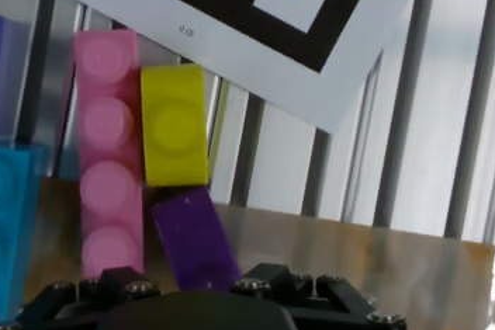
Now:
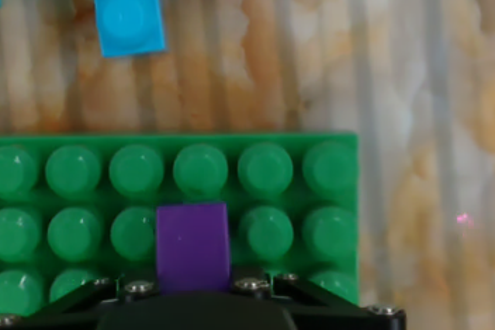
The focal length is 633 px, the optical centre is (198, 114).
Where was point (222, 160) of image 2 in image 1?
out of view
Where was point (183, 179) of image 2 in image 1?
out of view
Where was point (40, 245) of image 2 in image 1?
out of view
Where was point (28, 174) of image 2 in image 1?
out of view
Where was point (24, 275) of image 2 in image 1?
out of view
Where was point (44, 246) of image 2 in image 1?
out of view
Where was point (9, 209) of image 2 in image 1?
out of view
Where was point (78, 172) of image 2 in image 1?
out of view
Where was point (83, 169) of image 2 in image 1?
out of view
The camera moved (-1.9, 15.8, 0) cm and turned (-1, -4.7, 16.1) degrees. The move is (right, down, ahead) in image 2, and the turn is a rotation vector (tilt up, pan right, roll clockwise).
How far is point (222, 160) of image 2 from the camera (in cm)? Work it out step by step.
Same point in image 1: out of view, so can't triangulate
Depth ≈ 31.1 cm
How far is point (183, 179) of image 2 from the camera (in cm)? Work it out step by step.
Same point in image 1: out of view, so can't triangulate
Depth ≈ 31.2 cm
